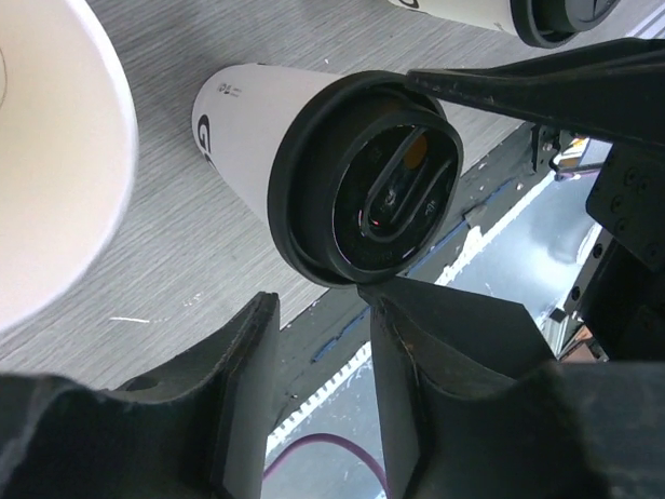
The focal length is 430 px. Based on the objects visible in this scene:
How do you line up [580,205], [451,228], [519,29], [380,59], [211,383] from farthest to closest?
[580,205], [451,228], [380,59], [519,29], [211,383]

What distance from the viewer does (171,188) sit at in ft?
0.779

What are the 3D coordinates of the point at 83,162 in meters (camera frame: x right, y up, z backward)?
(-0.062, 0.022, -0.105)

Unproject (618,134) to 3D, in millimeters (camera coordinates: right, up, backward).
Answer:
(69, 28, -101)

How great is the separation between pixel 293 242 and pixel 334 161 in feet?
0.115

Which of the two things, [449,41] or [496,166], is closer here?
[449,41]

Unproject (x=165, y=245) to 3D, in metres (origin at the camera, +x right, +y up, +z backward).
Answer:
(-0.099, 0.002, -0.251)

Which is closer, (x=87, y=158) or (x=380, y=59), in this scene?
(x=87, y=158)

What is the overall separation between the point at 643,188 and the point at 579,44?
0.417 metres

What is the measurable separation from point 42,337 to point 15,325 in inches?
6.34

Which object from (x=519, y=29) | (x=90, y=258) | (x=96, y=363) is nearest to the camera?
(x=90, y=258)

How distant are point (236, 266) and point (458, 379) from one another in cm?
23.6

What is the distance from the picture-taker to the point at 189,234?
258 mm

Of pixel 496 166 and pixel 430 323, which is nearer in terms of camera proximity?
pixel 430 323

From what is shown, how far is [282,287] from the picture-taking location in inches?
12.96

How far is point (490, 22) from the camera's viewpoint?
217 mm

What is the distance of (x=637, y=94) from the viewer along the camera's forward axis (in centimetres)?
9.7

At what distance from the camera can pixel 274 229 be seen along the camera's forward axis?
0.154 m

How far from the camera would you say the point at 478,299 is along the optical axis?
18.1cm

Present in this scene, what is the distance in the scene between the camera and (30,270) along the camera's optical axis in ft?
0.331

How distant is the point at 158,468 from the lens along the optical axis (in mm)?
52

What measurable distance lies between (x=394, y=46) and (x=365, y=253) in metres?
0.196
